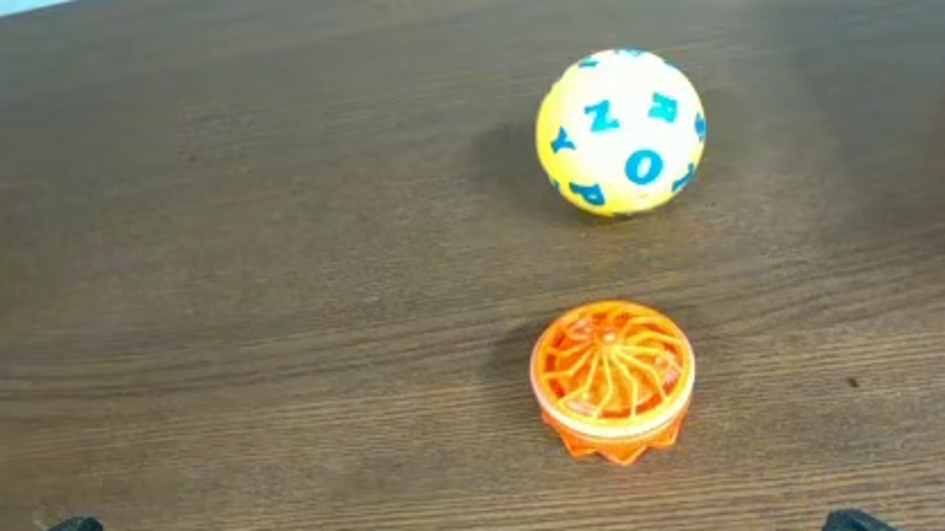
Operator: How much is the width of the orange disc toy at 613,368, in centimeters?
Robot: 5.0 cm
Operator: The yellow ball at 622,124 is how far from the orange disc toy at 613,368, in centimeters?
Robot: 9.2 cm
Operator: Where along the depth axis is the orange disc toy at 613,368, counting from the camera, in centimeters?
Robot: 23.0 cm
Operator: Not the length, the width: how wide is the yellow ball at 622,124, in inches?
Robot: 2.4 in
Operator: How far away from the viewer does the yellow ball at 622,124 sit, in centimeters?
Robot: 26.6 cm
